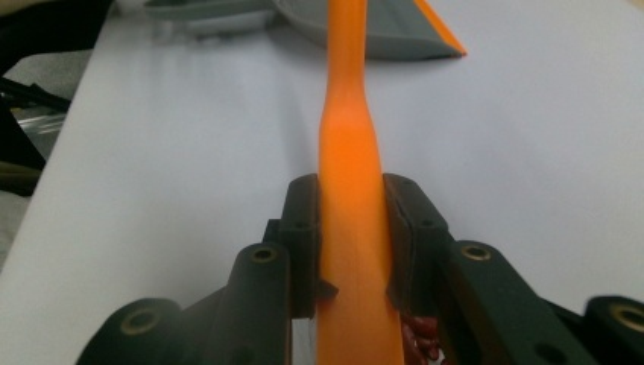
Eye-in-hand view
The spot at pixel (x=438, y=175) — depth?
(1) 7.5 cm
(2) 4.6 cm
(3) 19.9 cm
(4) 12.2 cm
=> 3
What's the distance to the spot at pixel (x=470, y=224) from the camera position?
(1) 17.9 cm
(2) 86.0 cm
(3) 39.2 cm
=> 1
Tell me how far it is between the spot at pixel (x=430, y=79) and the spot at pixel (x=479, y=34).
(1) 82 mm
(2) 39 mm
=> 1
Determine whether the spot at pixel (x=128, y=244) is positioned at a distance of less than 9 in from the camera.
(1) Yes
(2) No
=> 1
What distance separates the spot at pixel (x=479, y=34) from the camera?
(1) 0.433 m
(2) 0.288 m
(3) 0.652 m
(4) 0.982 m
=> 2
